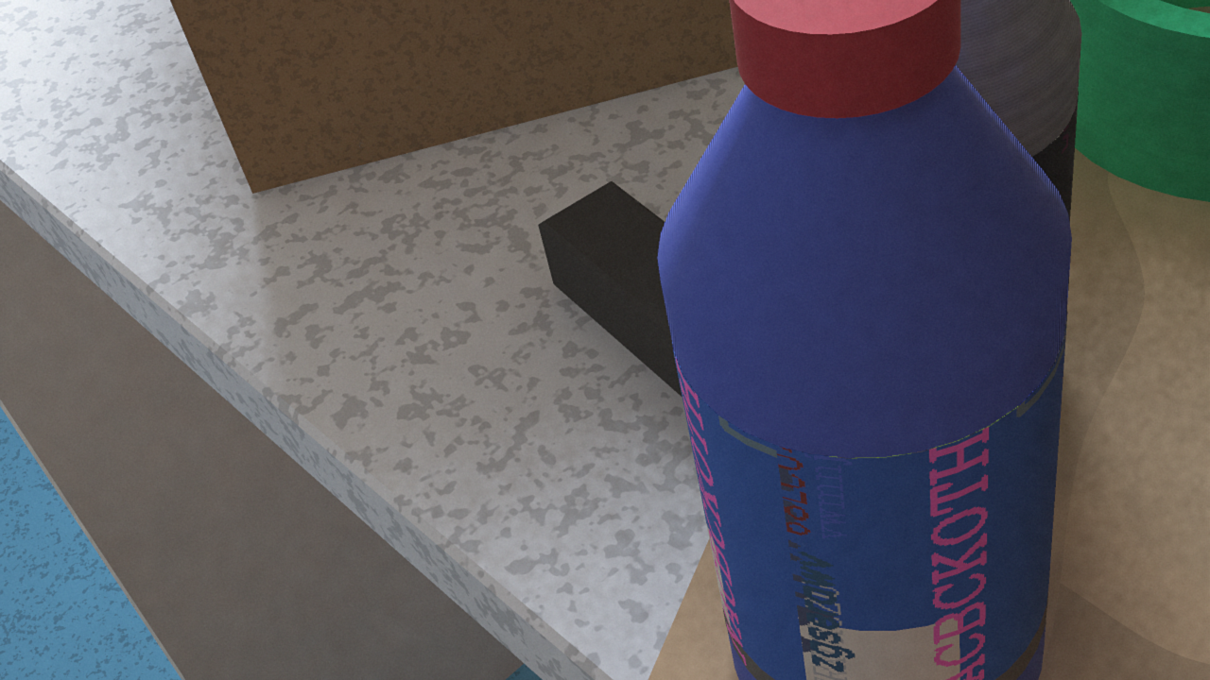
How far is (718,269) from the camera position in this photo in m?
0.22

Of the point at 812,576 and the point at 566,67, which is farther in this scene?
the point at 566,67

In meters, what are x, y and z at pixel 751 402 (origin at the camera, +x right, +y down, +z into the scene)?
(0.021, 0.009, 0.222)

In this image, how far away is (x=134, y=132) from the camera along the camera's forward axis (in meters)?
0.48

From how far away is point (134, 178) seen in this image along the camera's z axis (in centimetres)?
46.1

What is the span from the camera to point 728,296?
0.22 metres

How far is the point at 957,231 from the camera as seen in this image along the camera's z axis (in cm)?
20.6

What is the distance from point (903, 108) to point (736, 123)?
2.5 cm

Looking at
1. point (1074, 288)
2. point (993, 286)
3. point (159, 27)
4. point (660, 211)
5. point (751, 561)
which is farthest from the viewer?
point (159, 27)

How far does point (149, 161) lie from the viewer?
18.33 inches

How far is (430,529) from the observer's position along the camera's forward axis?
0.35 meters

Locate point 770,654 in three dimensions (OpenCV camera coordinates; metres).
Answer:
(0.030, 0.056, 0.273)

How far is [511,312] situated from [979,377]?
195mm

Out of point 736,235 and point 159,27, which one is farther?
point 159,27

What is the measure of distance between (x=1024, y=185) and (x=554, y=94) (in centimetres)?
24.4

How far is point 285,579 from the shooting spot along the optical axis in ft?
3.47
